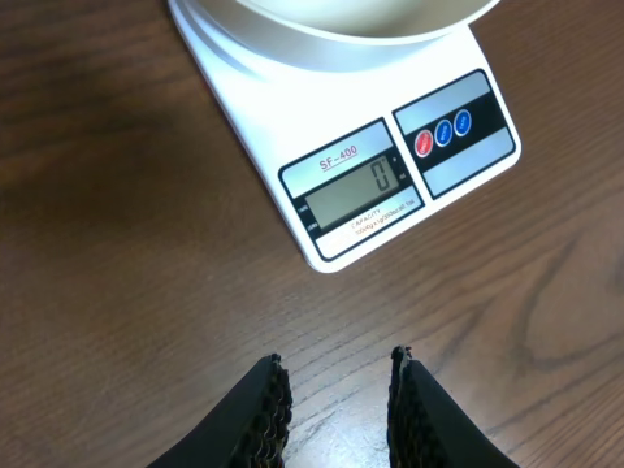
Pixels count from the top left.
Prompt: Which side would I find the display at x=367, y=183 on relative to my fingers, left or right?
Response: Right, judging by the image.

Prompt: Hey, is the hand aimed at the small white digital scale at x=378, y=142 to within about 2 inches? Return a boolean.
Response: True

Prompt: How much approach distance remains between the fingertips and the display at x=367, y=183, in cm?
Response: 15 centimetres from the fingertips.

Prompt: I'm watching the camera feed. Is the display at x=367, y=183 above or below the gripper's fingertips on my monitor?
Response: In the image, the display at x=367, y=183 is above the gripper's fingertips.

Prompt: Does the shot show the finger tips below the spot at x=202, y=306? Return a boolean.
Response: True.

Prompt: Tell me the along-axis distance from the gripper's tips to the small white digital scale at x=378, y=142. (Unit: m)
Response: The small white digital scale at x=378, y=142 is 0.16 metres ahead.

